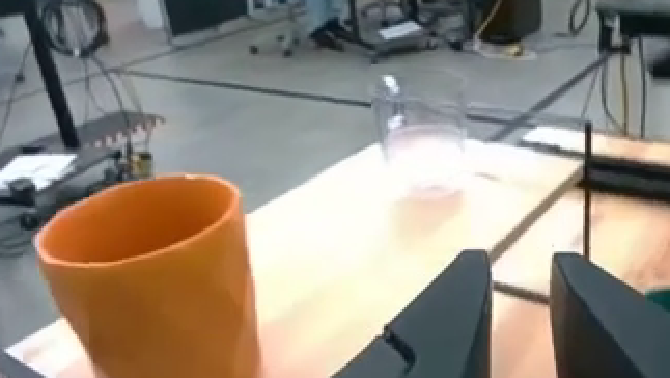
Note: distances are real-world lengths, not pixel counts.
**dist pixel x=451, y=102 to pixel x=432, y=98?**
16 millimetres

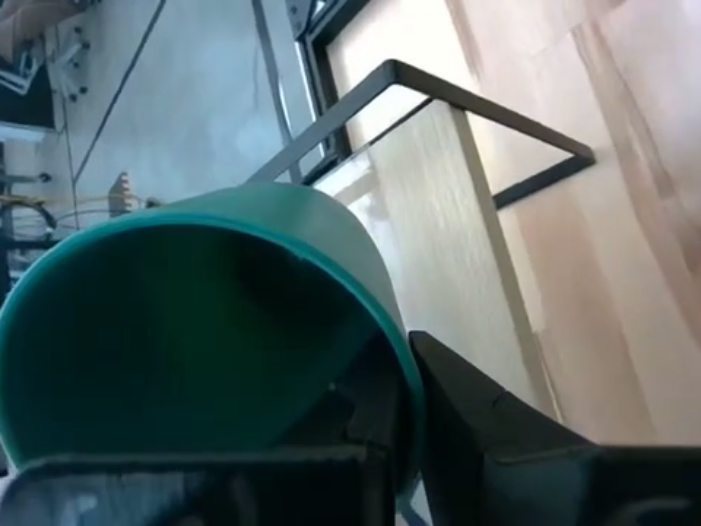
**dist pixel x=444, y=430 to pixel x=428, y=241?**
147 millimetres

